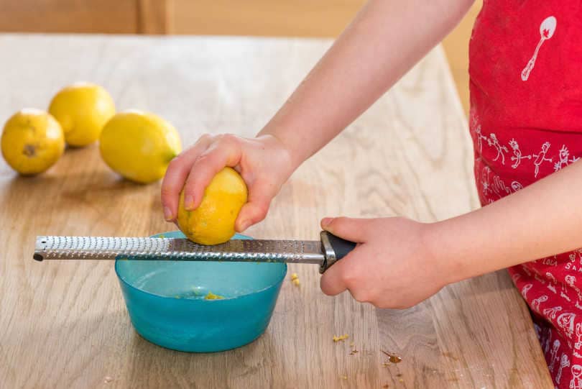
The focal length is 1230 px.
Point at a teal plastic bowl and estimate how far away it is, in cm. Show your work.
Position in the image: (187, 303)
Endpoints: (123, 298), (274, 302)
Span in the image = √((274 − 123)² + (302 − 298)²) = 151 px
Real span ≈ 12.0 cm
Depth = focal length × real span / span in the image = 1230 × 12.0 / 151 = 97.7 cm
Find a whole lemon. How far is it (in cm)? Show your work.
Position in the image: (139, 145)
Endpoints: (100, 136), (179, 153)
Span in the image = √((179 − 100)² + (153 − 136)²) = 81 px
Real span ≈ 8.0 cm
Depth = focal length × real span / span in the image = 1230 × 8.0 / 81 = 121.5 cm
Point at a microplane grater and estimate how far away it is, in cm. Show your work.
Position in the image: (193, 250)
Endpoints: (36, 248), (350, 250)
Span in the image = √((350 − 36)² + (250 − 248)²) = 314 px
Real span ≈ 25.0 cm
Depth = focal length × real span / span in the image = 1230 × 25.0 / 314 = 97.9 cm
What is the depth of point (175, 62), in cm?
151.9
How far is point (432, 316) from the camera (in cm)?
104.7
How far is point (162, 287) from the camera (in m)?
1.048
